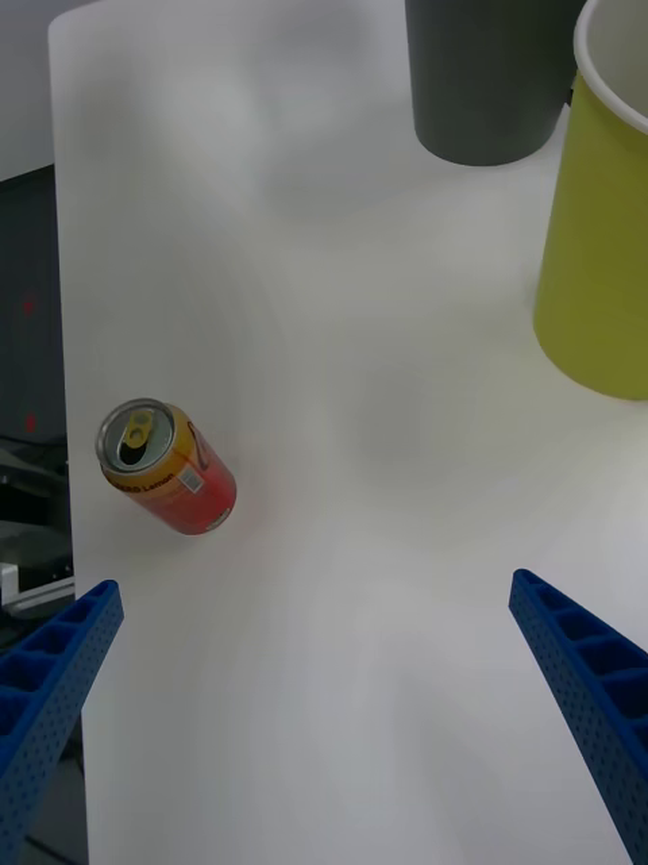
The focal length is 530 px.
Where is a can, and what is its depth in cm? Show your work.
Position in the image: (158, 457)
Edges: (141, 503), (195, 426)
Size in the image = sqrt((195 - 141)**2 + (503 - 426)**2) = 94 px
Actual size ~ 6.3 cm
Depth = focal length * actual size / size in the image = 530 * 6.3 / 94 = 35.5 cm
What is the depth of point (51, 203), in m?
2.002
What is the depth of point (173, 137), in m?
0.689
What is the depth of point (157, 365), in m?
0.521
